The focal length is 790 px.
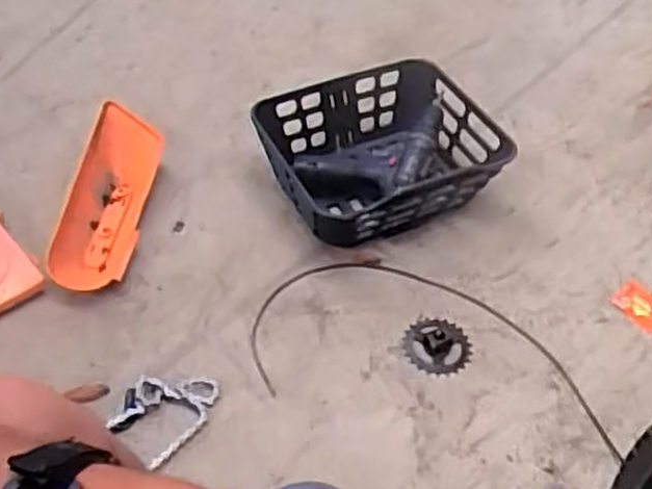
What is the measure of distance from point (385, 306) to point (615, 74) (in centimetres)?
71.1

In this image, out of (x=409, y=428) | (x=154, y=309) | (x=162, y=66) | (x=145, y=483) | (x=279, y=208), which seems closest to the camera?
(x=145, y=483)

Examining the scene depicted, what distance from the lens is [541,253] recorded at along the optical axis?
3.812 feet

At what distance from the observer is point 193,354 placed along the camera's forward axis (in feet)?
3.345

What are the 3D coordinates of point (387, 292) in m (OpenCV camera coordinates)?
(0.084, 0.066, 1.092)

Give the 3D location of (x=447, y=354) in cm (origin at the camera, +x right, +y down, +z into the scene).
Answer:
(15.6, 14.1, 102.9)

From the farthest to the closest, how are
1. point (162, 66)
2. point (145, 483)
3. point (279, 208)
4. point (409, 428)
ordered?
point (162, 66) → point (279, 208) → point (409, 428) → point (145, 483)

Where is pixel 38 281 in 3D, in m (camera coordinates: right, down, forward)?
(-0.384, 0.049, 1.041)

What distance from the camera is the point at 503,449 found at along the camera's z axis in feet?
3.090

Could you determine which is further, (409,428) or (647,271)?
(647,271)

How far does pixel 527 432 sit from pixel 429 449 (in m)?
0.121

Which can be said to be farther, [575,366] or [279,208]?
[279,208]

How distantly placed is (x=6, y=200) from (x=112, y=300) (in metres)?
0.238

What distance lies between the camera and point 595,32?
1546 millimetres

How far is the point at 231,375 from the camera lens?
0.986 metres

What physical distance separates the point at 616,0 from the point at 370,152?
2.400ft

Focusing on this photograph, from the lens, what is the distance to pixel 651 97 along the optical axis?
1.422 meters

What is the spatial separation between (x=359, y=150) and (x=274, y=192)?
0.532 ft

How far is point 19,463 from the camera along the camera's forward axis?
0.339 meters

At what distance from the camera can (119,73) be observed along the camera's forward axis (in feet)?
4.437

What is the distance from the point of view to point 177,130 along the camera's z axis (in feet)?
4.207

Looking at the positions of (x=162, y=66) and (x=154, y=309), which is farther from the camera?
(x=162, y=66)

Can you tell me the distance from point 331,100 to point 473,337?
431 mm
